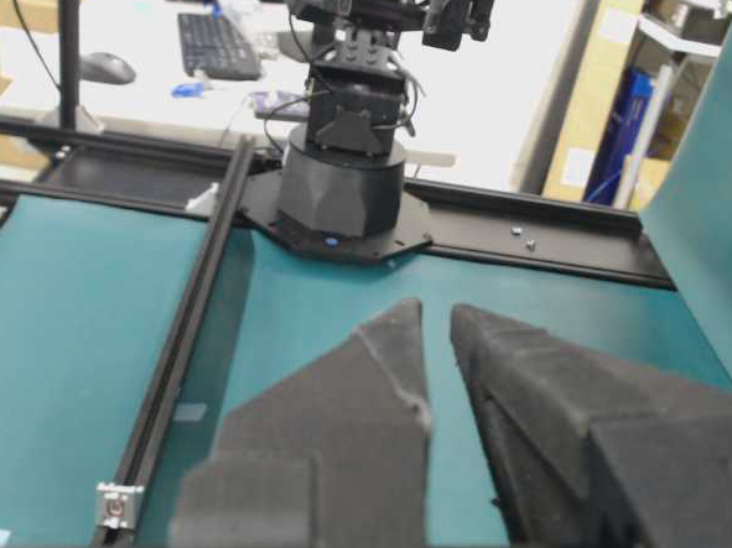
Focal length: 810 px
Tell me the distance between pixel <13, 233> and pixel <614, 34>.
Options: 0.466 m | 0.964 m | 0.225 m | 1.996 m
1.996 m
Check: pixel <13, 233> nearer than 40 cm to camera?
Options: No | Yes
No
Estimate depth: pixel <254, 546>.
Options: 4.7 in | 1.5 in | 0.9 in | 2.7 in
2.7 in
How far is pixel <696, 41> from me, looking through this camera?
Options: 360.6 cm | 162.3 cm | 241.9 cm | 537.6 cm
241.9 cm
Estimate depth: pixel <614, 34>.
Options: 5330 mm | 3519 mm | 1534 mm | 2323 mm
2323 mm
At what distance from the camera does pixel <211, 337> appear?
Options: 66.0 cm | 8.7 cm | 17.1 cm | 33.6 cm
66.0 cm
